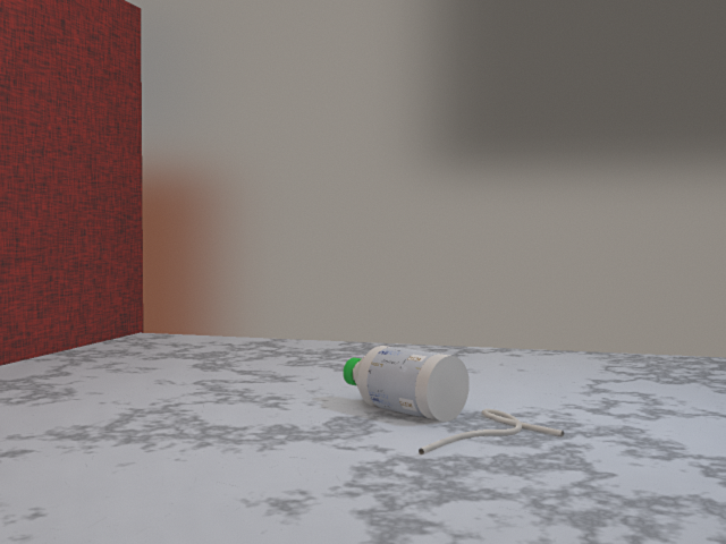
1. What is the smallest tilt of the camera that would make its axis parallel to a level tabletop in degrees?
3
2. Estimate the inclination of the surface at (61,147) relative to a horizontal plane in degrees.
90
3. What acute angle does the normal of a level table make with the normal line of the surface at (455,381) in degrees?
90
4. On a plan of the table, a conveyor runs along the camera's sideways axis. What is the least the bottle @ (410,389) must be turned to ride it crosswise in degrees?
44
